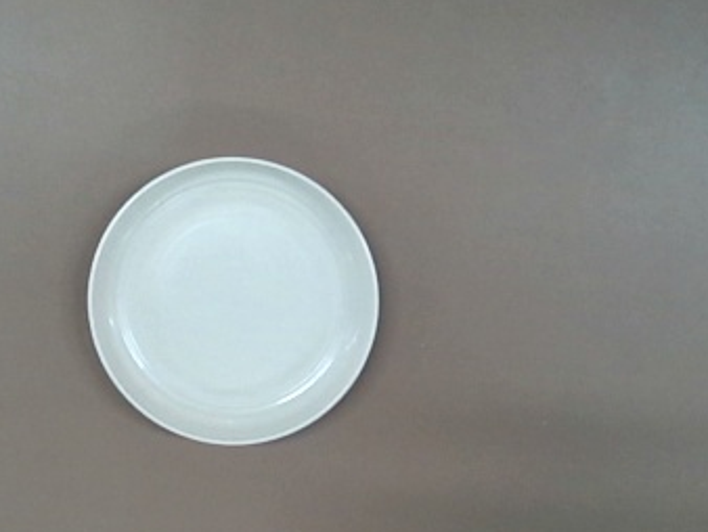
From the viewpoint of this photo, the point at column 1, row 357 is 56 centimeters away.
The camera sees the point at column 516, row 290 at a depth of 60 centimeters.
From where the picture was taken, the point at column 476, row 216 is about 59 centimeters away.
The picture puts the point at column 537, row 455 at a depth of 61 centimeters.
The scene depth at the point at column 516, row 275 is 60 centimeters.
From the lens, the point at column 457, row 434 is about 60 centimeters away.
